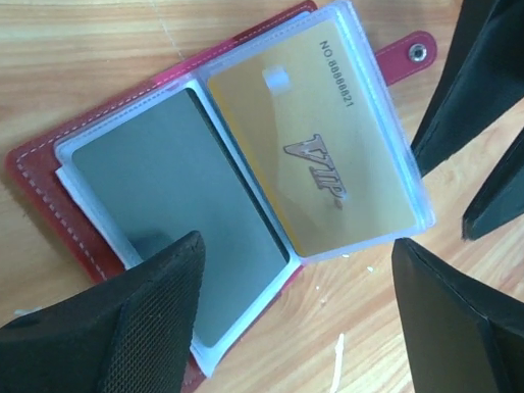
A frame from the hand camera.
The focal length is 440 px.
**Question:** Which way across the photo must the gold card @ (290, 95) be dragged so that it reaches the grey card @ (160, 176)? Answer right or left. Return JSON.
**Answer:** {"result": "left"}

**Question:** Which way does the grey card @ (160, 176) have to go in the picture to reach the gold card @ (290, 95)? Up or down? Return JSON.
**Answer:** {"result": "up"}

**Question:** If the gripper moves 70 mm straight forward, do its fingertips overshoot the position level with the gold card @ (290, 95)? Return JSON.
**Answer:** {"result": true}

